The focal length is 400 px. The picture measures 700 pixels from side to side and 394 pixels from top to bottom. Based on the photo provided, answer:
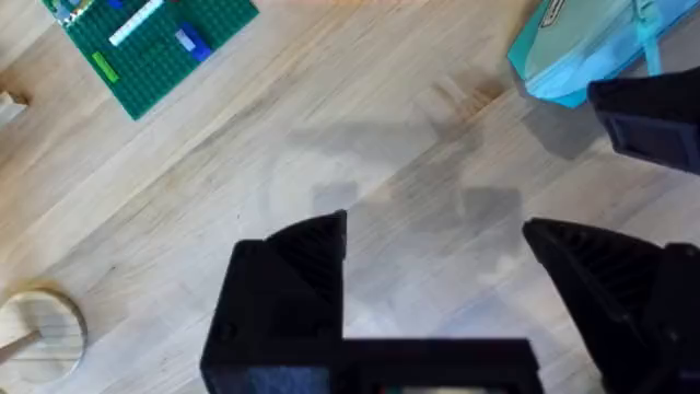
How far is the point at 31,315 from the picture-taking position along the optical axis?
1.336ft

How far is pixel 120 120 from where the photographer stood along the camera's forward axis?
0.39 meters

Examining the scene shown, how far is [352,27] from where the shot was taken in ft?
1.20

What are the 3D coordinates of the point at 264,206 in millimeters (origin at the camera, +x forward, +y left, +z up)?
(385, 80, -5)

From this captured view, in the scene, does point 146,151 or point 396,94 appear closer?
point 396,94

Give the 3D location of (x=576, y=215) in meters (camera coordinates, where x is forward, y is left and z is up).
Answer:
(0.358, -0.206, -0.012)

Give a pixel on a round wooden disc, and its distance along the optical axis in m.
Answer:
(42, 326), 0.407 m

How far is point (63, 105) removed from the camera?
15.74 inches

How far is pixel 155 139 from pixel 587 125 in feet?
1.32

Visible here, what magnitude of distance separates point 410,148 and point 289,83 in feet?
0.42

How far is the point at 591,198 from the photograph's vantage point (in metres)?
0.36

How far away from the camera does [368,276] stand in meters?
0.38

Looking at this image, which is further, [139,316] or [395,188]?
[139,316]

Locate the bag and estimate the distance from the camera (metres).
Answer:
[581, 56], 0.278 metres

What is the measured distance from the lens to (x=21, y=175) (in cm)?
40.9

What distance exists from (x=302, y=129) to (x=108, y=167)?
20.0 cm

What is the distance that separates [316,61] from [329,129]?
6.4cm

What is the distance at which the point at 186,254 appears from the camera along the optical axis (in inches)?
15.60

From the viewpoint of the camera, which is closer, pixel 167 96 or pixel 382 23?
pixel 382 23
